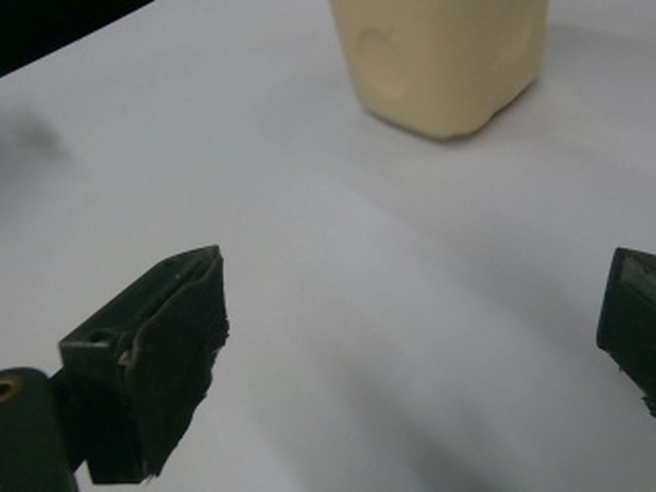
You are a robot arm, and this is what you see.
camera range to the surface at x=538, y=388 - 13.4 cm.
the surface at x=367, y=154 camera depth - 23.2 cm.
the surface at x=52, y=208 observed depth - 28.4 cm.
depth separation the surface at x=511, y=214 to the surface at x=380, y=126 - 6.5 cm.
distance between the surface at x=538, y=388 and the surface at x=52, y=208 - 28.4 cm.
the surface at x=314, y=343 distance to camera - 16.9 cm.
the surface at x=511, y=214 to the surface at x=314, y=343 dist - 9.6 cm.
